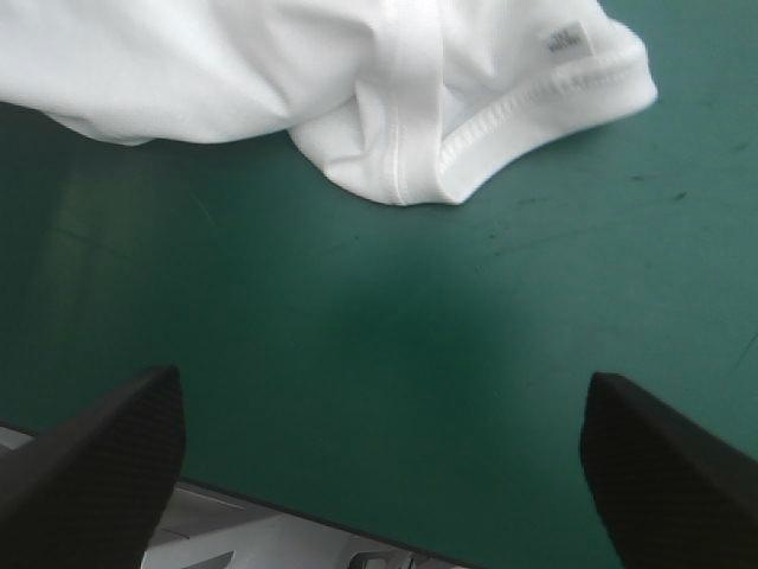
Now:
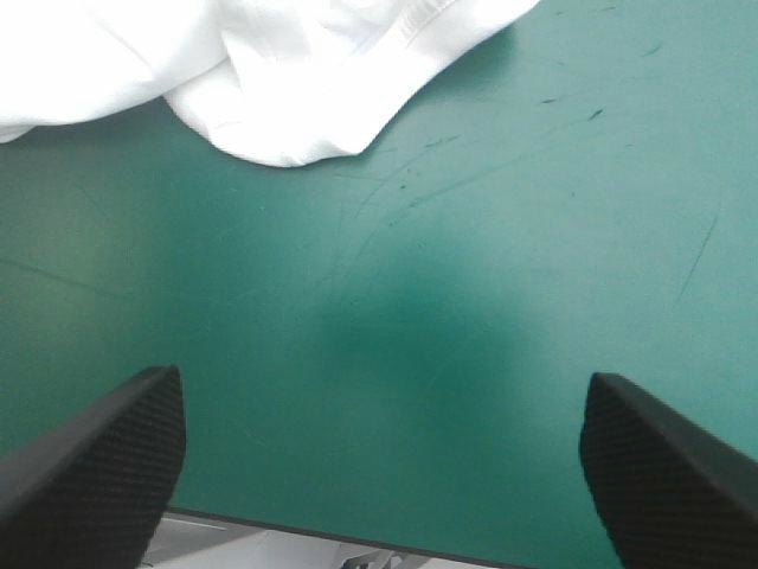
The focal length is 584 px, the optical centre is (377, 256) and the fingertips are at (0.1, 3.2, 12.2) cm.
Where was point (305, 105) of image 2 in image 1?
[418, 154]
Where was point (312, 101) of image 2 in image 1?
[424, 151]
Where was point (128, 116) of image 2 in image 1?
[250, 143]
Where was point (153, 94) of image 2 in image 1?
[282, 127]
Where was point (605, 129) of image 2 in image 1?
[685, 211]
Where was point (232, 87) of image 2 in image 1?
[353, 129]
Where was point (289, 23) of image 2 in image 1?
[424, 85]
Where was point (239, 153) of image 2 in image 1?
[349, 187]
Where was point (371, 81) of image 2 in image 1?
[481, 140]
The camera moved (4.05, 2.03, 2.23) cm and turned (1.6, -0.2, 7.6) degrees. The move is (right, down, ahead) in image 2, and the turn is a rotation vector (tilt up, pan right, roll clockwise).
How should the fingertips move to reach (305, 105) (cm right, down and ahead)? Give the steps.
Match in image 1: (418, 154)
Lens distortion: small
With the camera's turn undone = (418, 154) rotated by (-1.6, 0.2, -7.6) degrees = (407, 166)
Parallax in x = 407 − 305 = 102 px
Pixels from centre = 407 − 377 = 30 px
Depth = (focal length × move right − pixels from centre × move ahead) / parallax = (584 × 4.05 − 30 × 2.23) / 102 = (2365.2 − 66.9) / 102 = 2298.3 / 102 = 22.5 cm
Right of the camera = (x − centre x) × depth / focal length = (305 − 377) × 22.5 / 584 = -2.8 cm
Down from the camera = (y − centre y) × depth / focal length = (105 − 256) × 22.5 / 584 = -5.8 cm
Offset = (right, down, depth) − fingertips = (-2.8, -5.8, 22.5) − (0.1, 3.2, 12.2) = (-2.9, -9.0, 10.3) cm
Between the fingers? no
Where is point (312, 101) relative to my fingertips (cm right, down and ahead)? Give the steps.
Match in image 1: (424, 151)
Lens distortion: small
With the camera's turn undone = (424, 151) rotated by (-1.6, 0.2, -7.6) degrees = (413, 162)
Parallax in x = 413 − 312 = 101 px
Pixels from centre = 413 − 377 = 36 px
Depth = (focal length × move right − pixels from centre × move ahead) / parallax = (584 × 4.05 − 36 × 2.23) / 101 = (2365.2 − 80.28) / 101 = 2284.92 / 101 = 22.6 cm
Right of the camera = (x − centre x) × depth / focal length = (312 − 377) × 22.6 / 584 = -2.5 cm
Down from the camera = (y − centre y) × depth / focal length = (101 − 256) × 22.6 / 584 = -6.0 cm
Offset = (right, down, depth) − fingertips = (-2.5, -6.0, 22.6) − (0.1, 3.2, 12.2) = (-2.6, -9.2, 10.4) cm
Between the fingers? no
